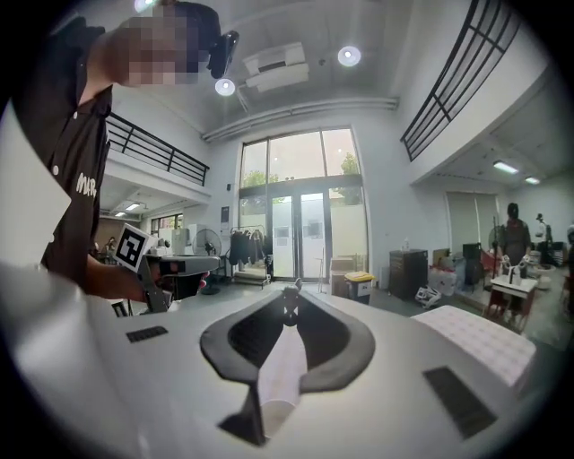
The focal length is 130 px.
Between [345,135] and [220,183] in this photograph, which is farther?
[220,183]

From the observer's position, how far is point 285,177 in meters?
3.585

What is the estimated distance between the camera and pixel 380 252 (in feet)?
8.766

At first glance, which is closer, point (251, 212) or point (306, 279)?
point (306, 279)

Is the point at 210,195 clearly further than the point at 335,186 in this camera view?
Yes

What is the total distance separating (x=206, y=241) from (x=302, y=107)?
13.671 feet

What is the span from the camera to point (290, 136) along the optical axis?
3.690 metres

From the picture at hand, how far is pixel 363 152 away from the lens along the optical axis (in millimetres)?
2878

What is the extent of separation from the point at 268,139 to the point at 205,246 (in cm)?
358.5

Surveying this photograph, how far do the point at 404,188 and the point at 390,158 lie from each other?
826 millimetres

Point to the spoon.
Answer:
(290, 311)

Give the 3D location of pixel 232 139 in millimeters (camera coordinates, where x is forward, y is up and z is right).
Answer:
(3867, 2971, -2027)

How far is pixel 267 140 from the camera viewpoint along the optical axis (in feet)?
12.506

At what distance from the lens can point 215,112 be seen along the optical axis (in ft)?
11.731

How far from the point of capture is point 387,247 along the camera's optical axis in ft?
8.668

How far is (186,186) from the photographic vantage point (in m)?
2.955

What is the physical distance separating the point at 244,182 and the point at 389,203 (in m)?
3.980

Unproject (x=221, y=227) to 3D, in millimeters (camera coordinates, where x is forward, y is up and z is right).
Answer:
(3627, 7, -2039)
